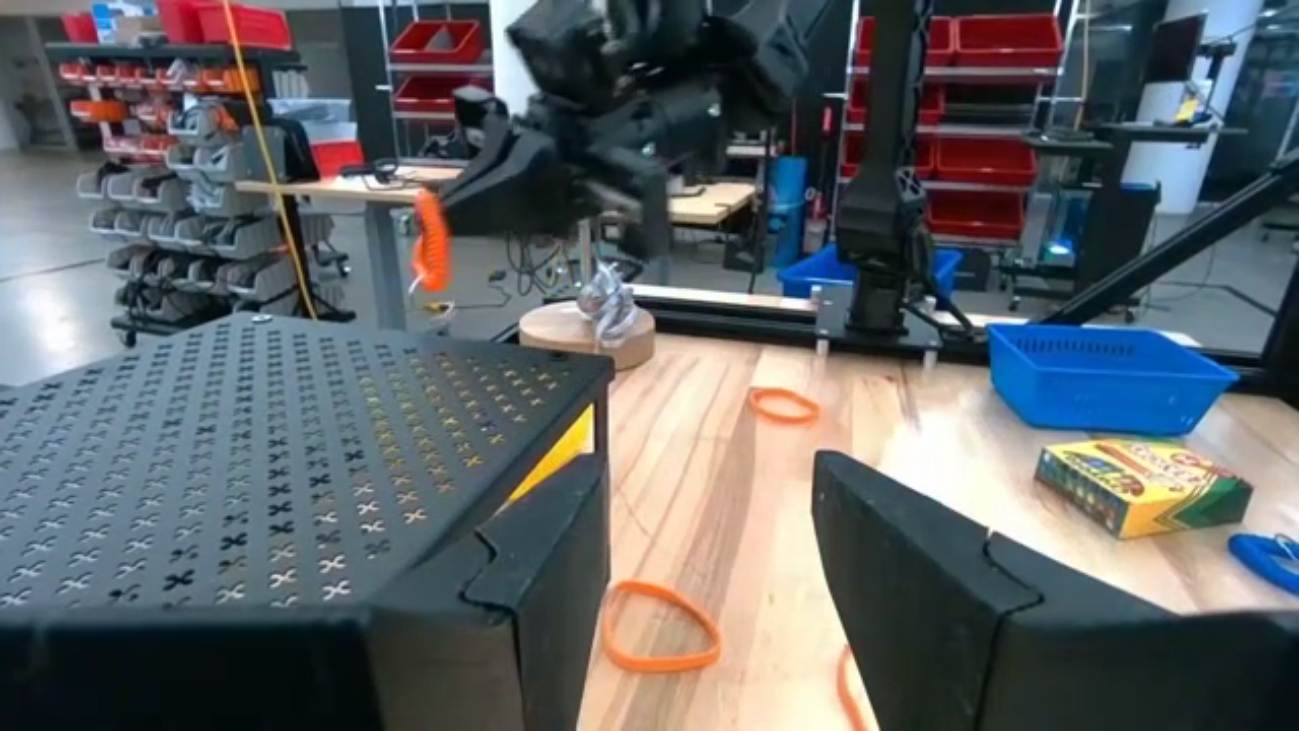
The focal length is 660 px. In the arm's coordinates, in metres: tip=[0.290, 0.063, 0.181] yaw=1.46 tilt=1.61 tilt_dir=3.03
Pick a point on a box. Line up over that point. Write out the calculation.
Box: at (1147, 488)
Going straight down, the gripper lands: below the image
Offset right in the image: about 0.294 m
Offset up in the image: about 0.266 m
Image right, in the arm's axes = (cos(yaw), sin(yaw)) = (cos(1.46), sin(1.46)) = (0.111, 0.994)
Image up, in the arm's axes = (-sin(yaw), cos(yaw)) = (-0.994, 0.111)
Move = offset right * image right + offset up * image up = 0.294 * (0.111, 0.994) + 0.266 * (-0.994, 0.111) = (-0.232, 0.322) m
Target = tip + move = (0.290, 0.063) + (-0.232, 0.322) = (0.058, 0.385) m
Distance to move = sqrt((-0.232)^2 + 0.322^2) = 0.397 m
Lined up before the move (within 0.02 m)? 0.397 >= 0.02, so no
